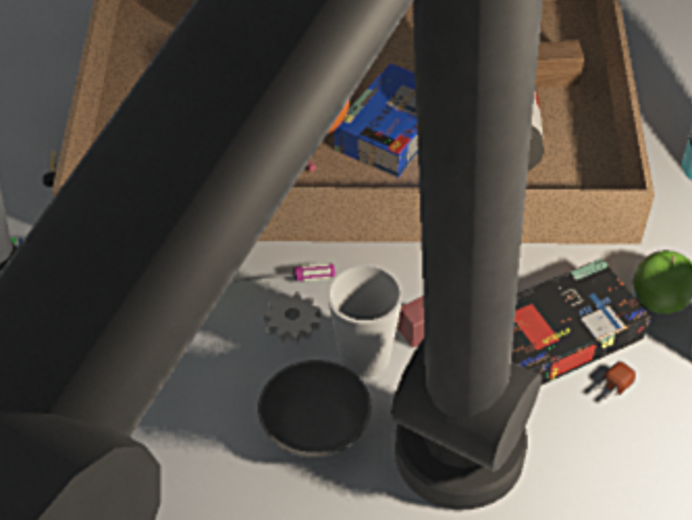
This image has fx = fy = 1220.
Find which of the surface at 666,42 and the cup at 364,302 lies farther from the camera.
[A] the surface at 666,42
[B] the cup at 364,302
A
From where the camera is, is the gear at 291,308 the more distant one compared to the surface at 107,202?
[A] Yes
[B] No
A
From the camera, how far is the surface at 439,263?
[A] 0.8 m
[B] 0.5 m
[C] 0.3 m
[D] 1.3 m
A
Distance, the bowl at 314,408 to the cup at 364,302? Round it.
0.1 m
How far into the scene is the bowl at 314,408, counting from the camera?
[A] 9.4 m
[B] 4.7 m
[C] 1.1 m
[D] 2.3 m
C
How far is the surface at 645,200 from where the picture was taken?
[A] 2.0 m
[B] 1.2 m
B
